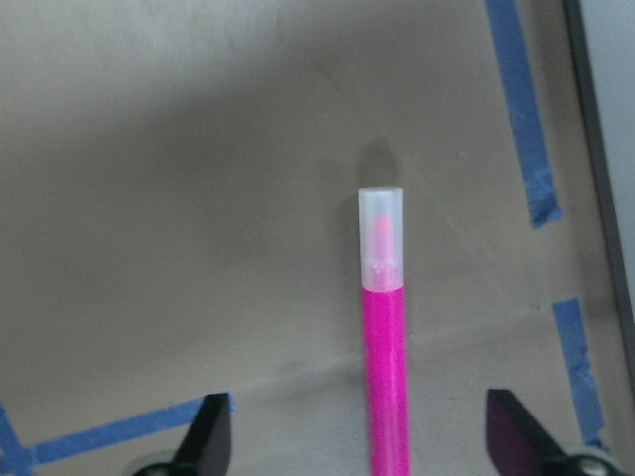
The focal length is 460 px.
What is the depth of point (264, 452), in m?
0.216
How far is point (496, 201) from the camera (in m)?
0.184
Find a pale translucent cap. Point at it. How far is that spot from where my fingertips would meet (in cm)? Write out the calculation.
Where the fingertips would meet: at (355, 404), depth ≈ 16.0 cm
Pale translucent cap: at (380, 203), depth ≈ 18.1 cm
Ahead = object depth − fingertip depth = 18.1 − 16.0 = 2.1 cm
Right of the fingertips ≈ 1.1 cm
Down from the fingertips ≈ -7.2 cm
Straight-line distance = √(ahead² + right² + down²) = √(2.1² + 1.1² + (-7.2)²) = 7.6 cm
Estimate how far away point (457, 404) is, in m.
0.205
